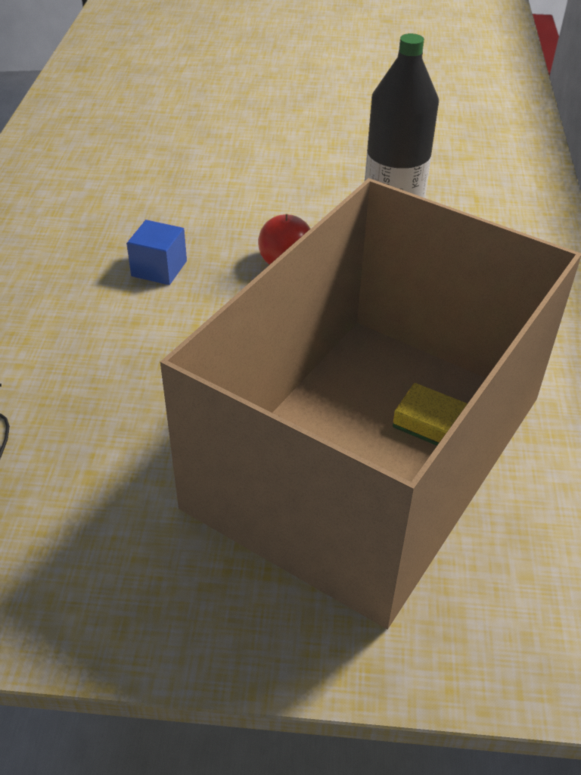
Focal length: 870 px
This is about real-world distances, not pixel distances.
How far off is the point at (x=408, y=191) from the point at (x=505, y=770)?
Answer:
103.6 cm
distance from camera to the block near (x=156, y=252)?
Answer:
118.2 cm
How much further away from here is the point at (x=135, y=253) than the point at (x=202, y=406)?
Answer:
40.4 cm
